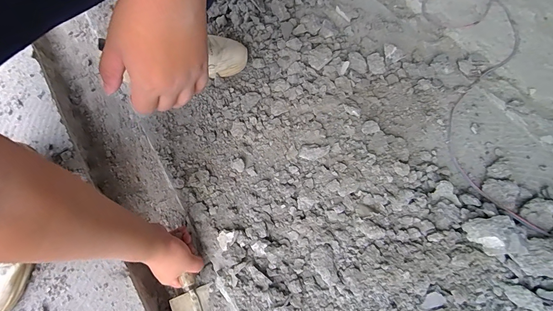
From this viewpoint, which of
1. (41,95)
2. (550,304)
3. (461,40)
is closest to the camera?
(550,304)

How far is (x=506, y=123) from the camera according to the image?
62.1 cm

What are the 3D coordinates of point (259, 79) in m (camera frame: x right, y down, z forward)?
(-0.038, -0.167, 0.653)

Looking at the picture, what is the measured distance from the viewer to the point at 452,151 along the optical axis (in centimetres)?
59.4

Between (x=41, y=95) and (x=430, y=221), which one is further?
(x=41, y=95)

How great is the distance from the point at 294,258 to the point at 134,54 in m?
0.393

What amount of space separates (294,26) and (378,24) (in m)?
0.214

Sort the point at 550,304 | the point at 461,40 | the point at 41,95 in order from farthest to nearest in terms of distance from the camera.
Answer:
the point at 461,40
the point at 41,95
the point at 550,304

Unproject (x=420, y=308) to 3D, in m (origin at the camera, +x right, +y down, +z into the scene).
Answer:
(0.227, 0.241, 0.468)

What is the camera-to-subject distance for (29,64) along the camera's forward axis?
662 mm

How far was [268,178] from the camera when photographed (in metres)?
0.565

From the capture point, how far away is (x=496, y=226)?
476mm

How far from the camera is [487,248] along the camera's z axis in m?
0.482

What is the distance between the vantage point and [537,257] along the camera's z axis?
1.515 feet

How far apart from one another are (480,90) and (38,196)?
79.3cm

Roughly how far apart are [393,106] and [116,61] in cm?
53.5

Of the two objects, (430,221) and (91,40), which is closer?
(430,221)

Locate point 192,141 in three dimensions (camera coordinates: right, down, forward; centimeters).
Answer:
(-16.8, -2.8, 59.8)

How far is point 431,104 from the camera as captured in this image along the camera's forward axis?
63.8cm

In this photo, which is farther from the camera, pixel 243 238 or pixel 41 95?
pixel 41 95

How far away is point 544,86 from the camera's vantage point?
2.242 ft

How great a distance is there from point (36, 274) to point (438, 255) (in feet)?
2.148

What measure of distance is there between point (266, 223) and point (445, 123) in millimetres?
424
